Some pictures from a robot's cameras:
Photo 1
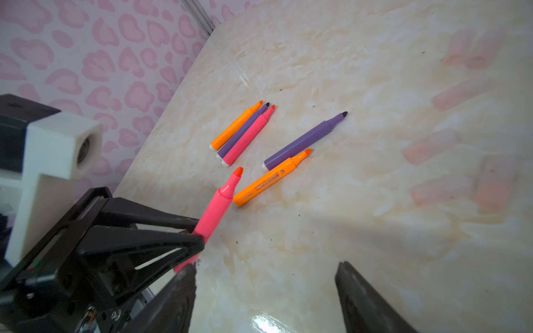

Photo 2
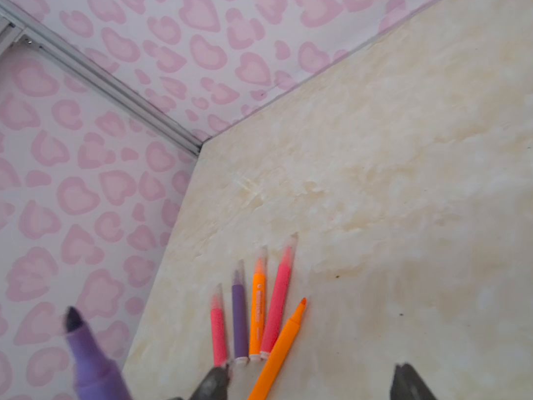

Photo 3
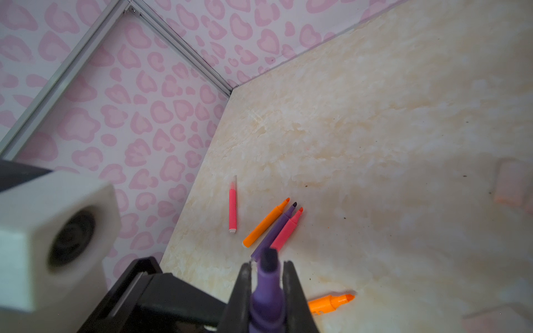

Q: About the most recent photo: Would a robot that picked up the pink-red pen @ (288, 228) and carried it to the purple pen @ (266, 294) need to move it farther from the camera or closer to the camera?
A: Closer
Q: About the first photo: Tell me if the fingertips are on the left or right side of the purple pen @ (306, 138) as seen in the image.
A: Left
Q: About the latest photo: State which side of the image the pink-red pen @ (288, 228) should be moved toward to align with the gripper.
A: Left
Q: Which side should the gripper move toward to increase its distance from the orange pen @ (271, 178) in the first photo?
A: Left
